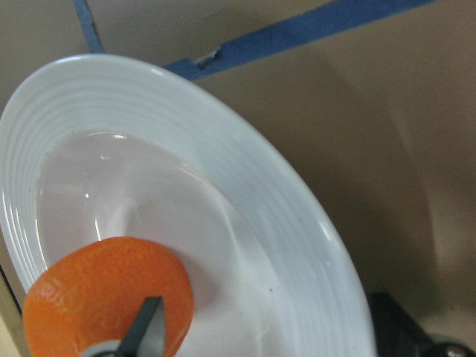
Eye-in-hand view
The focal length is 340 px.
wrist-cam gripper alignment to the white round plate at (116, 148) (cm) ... left: 6.8, up: 7.3
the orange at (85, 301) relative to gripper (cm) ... left: 7.4, up: 1.2, back: 2.1
